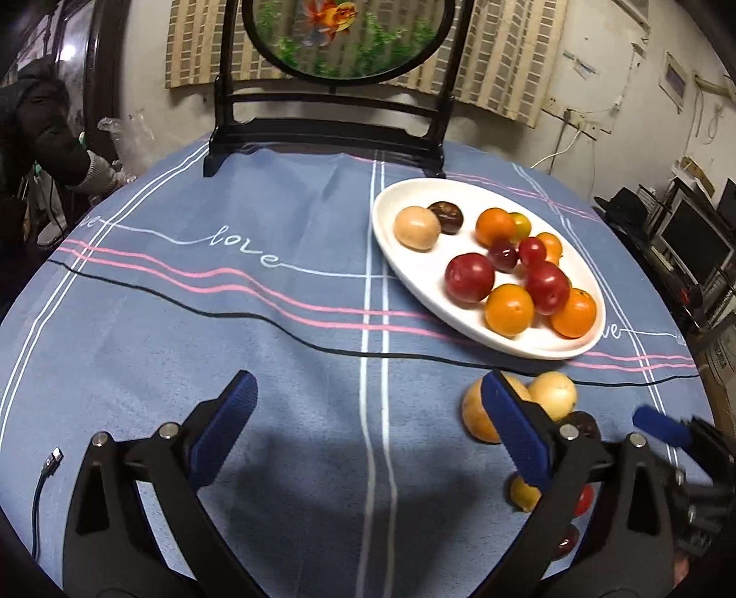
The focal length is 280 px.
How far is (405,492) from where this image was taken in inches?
4.67

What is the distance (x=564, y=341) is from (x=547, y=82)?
975 mm

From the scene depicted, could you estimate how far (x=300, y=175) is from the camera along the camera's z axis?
0.338 metres

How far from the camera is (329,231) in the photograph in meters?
0.259

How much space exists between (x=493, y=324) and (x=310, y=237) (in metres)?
0.172

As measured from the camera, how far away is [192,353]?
0.152 m

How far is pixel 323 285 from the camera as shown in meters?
0.214

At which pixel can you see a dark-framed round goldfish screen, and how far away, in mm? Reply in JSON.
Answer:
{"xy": [331, 129], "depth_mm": 382}

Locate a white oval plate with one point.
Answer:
(410, 267)

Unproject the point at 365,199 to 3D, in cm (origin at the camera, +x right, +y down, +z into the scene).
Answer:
(-0.2, -10.7, 31.6)

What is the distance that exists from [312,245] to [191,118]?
1179mm

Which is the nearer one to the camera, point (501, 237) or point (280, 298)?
point (280, 298)

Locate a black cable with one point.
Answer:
[230,315]

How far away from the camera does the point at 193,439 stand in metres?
0.062

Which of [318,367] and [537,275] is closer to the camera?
[318,367]

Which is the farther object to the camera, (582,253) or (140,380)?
(582,253)

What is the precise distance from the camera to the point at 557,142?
871mm

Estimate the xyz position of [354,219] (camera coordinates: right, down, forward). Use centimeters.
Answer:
(-1.3, -7.3, 27.9)

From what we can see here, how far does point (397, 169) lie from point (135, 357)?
0.413 metres

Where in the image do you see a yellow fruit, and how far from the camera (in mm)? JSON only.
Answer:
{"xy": [525, 495], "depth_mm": 107}

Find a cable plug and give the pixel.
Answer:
(51,462)

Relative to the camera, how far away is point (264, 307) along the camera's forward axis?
0.179 meters
